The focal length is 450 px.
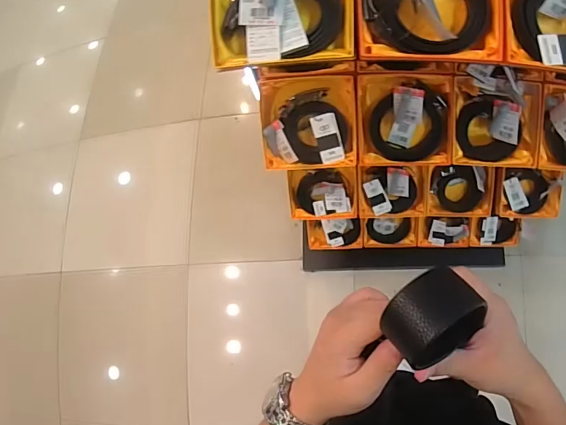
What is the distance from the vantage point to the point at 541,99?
62.7cm

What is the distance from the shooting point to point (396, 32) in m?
0.43

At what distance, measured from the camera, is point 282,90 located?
720 millimetres

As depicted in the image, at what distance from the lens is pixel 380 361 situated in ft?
0.96

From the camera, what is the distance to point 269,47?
453mm

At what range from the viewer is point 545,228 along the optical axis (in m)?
1.43

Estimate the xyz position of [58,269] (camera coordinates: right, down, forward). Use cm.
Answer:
(-101.0, 21.1, 182.6)

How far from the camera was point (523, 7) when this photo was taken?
1.309 feet

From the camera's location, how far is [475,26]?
41.8 centimetres

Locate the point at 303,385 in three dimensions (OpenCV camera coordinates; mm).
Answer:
(14, 137, 339)

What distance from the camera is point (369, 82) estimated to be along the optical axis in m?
0.69

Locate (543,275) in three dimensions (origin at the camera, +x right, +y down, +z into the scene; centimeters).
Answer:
(90.7, 19.6, 137.6)
